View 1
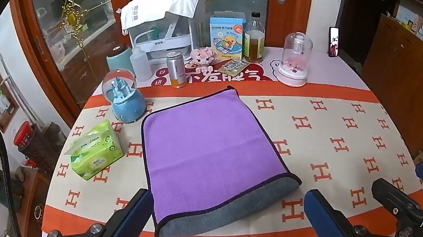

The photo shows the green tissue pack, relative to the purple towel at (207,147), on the left.
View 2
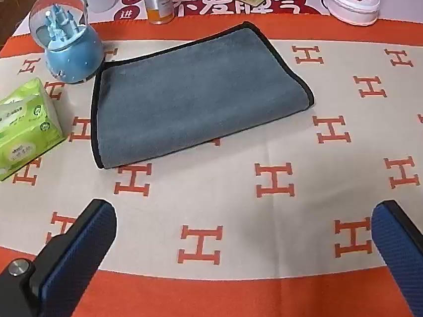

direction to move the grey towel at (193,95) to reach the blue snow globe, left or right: left
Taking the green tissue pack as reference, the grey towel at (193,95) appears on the right side in the photo.
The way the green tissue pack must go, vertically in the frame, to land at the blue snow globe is up.
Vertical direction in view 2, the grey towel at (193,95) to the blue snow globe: up.
